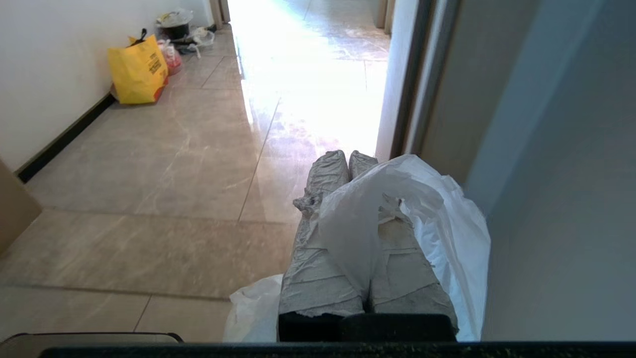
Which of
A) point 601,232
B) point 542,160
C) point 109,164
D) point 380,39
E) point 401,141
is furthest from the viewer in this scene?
point 380,39

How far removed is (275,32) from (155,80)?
3.403 feet

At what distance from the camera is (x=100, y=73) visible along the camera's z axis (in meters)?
1.428

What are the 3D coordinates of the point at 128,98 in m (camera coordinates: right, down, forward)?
(-0.841, -0.367, 1.434)

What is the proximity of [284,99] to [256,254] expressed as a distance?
2.826 ft

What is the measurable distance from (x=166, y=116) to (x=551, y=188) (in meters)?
1.426

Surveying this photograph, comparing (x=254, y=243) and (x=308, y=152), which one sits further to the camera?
(x=308, y=152)

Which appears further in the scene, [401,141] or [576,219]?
[401,141]

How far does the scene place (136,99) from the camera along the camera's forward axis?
4.720 ft

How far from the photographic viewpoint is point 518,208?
0.441 metres

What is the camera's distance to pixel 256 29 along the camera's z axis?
2.272m

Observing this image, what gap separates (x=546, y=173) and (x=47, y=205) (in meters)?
1.299

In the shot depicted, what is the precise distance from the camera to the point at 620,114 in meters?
0.290

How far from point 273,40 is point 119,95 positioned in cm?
104.6

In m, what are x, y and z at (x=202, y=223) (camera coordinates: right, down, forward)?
(-0.342, 0.127, 0.965)

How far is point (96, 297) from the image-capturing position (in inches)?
31.16

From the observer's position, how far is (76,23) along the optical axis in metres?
1.291

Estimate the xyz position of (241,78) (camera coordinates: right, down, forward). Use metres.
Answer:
(-0.398, -0.532, 1.681)

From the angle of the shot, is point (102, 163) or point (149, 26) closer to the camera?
point (102, 163)

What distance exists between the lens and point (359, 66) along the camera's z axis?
70.86 inches

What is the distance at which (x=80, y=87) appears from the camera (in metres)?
1.325

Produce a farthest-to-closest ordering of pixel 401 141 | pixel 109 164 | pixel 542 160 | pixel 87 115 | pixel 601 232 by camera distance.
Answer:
1. pixel 87 115
2. pixel 109 164
3. pixel 401 141
4. pixel 542 160
5. pixel 601 232

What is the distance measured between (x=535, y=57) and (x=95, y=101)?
1622 millimetres
